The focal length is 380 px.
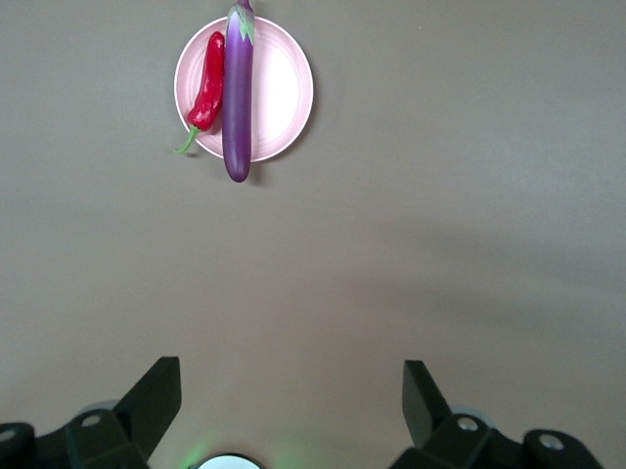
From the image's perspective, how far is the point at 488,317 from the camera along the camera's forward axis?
60.1 cm

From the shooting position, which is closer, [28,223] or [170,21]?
[170,21]

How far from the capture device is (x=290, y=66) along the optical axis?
53.5 cm

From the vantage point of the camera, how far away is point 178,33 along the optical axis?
54.5 centimetres

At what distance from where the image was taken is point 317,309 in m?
0.614

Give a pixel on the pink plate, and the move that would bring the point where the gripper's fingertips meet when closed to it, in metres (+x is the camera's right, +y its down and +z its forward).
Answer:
(284, 88), offset (-0.035, -0.278, 0.378)

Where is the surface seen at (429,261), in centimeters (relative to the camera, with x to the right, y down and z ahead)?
(17.7, 3.5, 58.9)

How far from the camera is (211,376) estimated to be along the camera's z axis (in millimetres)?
649

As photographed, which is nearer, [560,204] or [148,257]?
[560,204]

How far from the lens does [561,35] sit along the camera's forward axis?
0.518 metres

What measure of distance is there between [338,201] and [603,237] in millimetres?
403

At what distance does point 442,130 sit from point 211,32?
35.5 cm

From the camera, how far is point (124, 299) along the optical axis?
63.0 cm

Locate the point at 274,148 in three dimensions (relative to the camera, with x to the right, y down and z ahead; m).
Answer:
(-0.061, -0.132, 0.553)

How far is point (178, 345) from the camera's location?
641 millimetres

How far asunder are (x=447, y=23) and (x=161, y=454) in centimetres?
85.1

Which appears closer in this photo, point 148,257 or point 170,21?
point 170,21

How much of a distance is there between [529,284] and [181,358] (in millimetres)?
581
